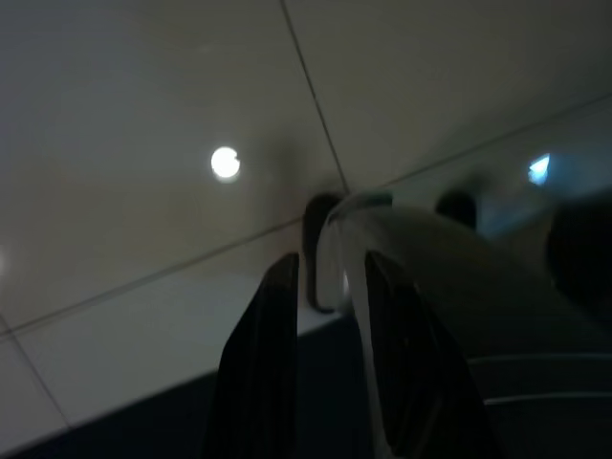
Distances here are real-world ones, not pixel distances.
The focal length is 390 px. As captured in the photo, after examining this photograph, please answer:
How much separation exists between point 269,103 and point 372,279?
0.523m

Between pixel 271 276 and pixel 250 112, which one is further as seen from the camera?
pixel 250 112

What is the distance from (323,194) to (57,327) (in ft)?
1.528

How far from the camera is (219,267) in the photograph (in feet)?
2.015

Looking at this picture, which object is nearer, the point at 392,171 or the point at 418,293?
the point at 418,293

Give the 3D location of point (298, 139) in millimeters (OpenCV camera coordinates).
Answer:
(-17, -134, 596)

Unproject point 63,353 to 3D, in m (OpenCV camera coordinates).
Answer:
(-0.390, 0.200, 0.610)

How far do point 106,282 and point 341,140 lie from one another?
43.0cm

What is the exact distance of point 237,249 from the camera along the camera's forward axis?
2.007 ft

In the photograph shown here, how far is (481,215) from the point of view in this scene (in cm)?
65.5

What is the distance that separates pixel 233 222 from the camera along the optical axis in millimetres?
604

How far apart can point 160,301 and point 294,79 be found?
0.402m

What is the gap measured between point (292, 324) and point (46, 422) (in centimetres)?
74.6

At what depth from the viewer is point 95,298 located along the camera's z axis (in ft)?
1.983

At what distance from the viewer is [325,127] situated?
1.978ft

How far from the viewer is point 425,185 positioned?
25.50 inches

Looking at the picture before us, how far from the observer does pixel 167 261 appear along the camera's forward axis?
60.7cm

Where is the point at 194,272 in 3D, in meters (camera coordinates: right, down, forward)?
(-0.182, 0.071, 0.613)

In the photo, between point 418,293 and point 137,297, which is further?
point 137,297

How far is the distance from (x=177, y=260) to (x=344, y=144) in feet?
1.046

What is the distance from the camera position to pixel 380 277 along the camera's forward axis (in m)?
0.095
